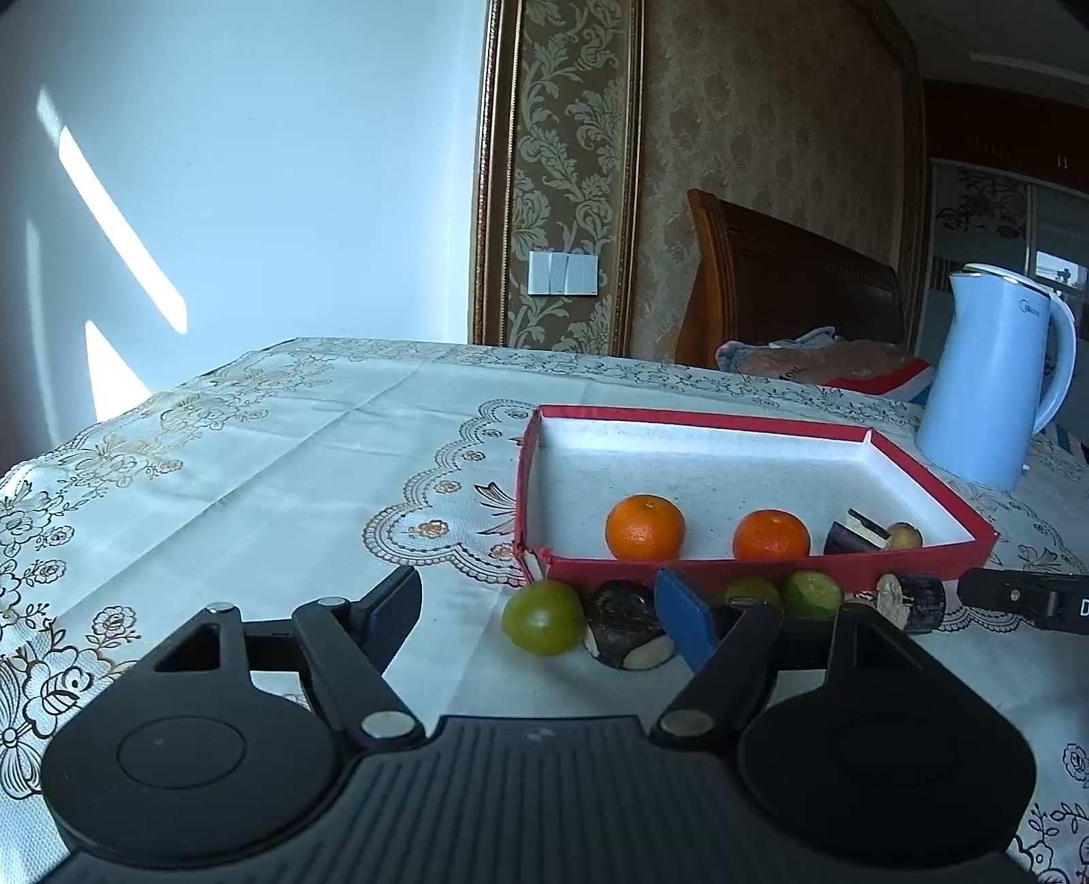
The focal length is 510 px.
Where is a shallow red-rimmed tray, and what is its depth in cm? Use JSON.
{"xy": [723, 468], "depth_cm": 38.7}
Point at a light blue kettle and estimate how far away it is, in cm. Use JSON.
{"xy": [973, 400], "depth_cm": 39.2}
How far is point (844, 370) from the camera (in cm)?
121.9
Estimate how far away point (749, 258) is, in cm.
128.0
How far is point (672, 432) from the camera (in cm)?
40.2
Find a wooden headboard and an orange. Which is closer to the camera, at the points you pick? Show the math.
Wooden headboard: pixel (769, 281), depth ≈ 135.5 cm
Orange: pixel (644, 526), depth ≈ 25.5 cm
Comparison: 25.5 < 135.5
Answer: orange
